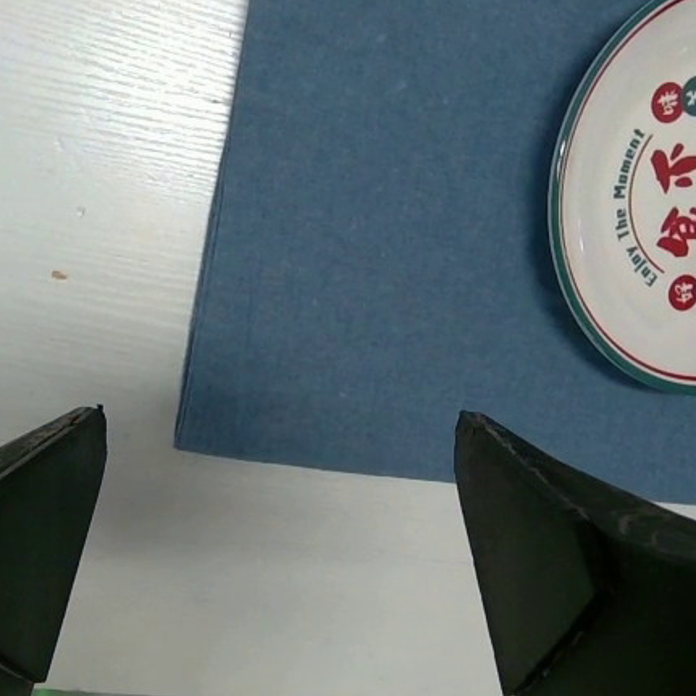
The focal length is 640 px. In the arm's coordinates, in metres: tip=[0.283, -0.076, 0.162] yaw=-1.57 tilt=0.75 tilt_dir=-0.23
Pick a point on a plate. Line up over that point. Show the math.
Plate: at (690, 210)
Going straight down, the gripper lands at: (222, 339)
Gap right in the picture ≈ 0.234 m
Gap up in the picture ≈ 0.062 m
Picture right, in the arm's axes = (cos(yaw), sin(yaw)) = (cos(-1.57), sin(-1.57)) = (0.001, -1.000)
Picture up, in the arm's axes = (-sin(yaw), cos(yaw)) = (1.000, 0.001)
Move = gap right × picture right + gap up × picture up = 0.234 × (0.001, -1.000) + 0.062 × (1.000, 0.001) = (0.062, -0.234) m
New position = tip + move = (0.283, -0.076) + (0.062, -0.234) = (0.345, -0.310) m
Length of the move = √(0.062² + (-0.234)²) = 0.242 m
Lined up before the move (within 0.02 m)? 0.242 ≥ 0.02, so no
